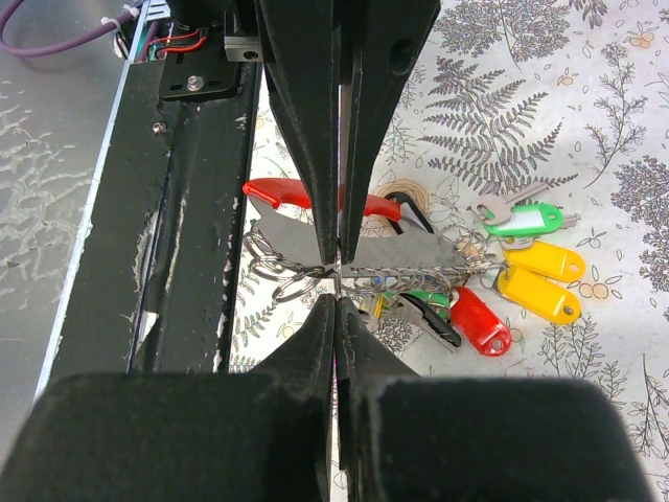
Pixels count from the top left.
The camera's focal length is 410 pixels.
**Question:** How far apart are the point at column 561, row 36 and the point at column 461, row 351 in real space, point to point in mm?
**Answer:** About 261 mm

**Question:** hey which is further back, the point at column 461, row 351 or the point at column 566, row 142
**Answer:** The point at column 566, row 142

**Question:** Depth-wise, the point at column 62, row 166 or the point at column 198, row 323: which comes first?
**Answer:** The point at column 198, row 323

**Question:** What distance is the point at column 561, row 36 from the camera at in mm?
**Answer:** About 316 mm

